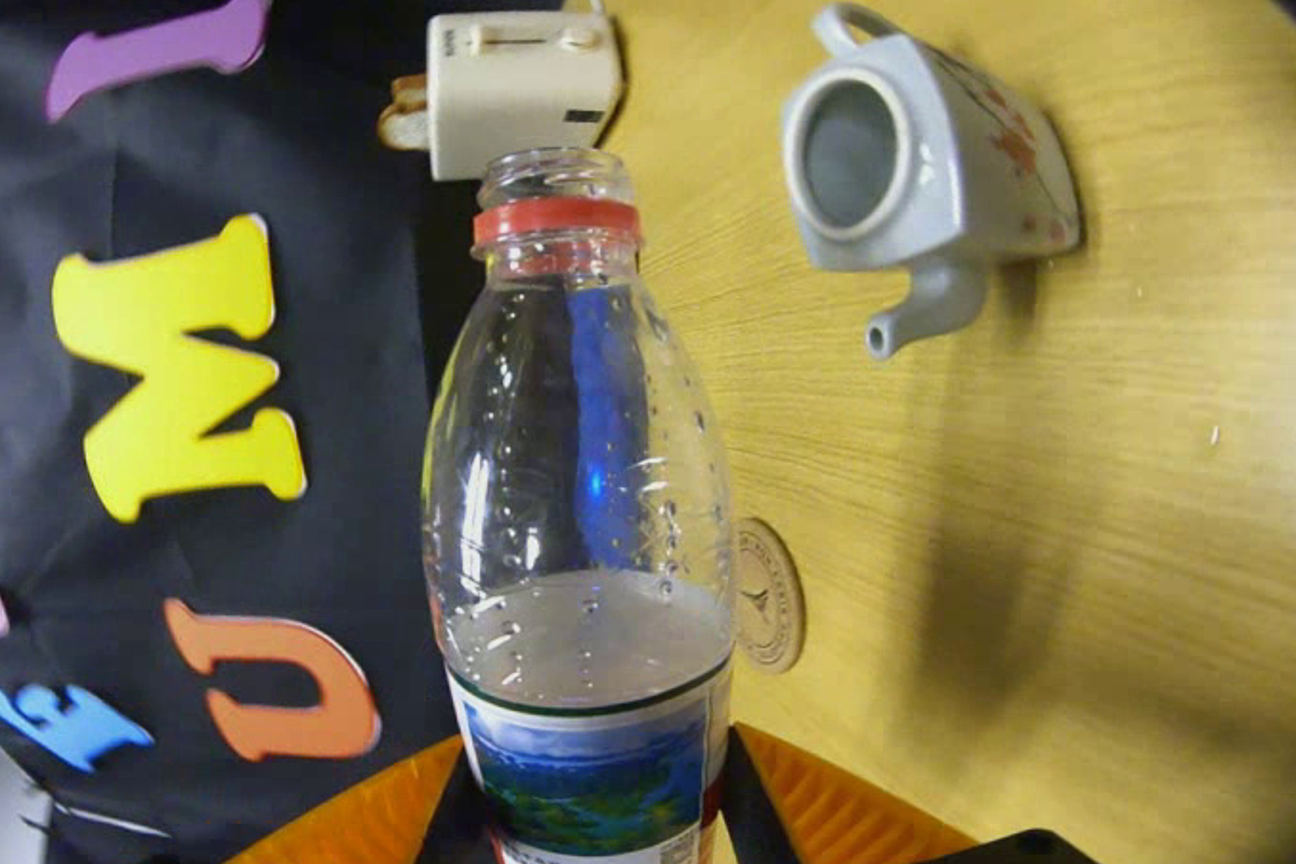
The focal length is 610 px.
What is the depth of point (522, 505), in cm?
8.8
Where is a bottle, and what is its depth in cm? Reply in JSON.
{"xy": [578, 532], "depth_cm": 8.8}
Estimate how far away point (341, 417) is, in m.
0.590
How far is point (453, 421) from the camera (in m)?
0.093
